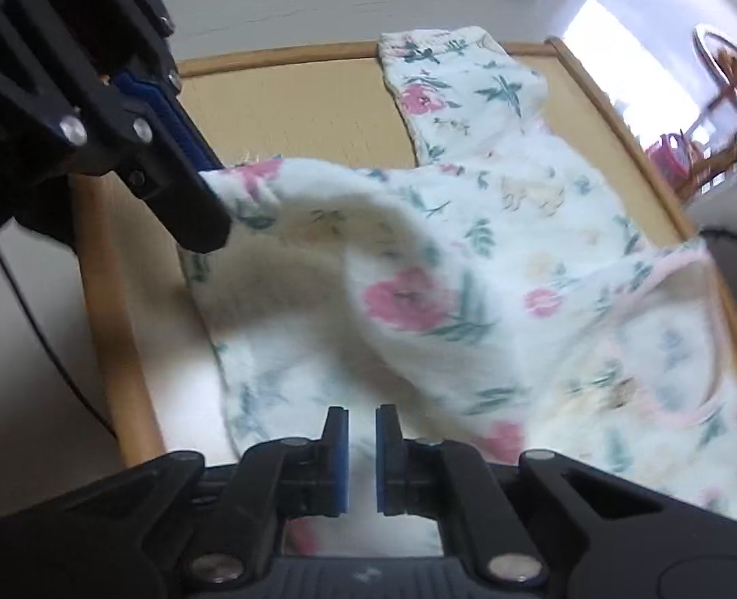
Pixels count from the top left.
So how far away from us is point [681, 96] in this picture? Answer: 139.6 cm
Estimate the camera's range to point [350, 35]. Answer: 102.5 cm
Between point [677, 554] and point [406, 178], which is at greater depth? Answer: point [406, 178]
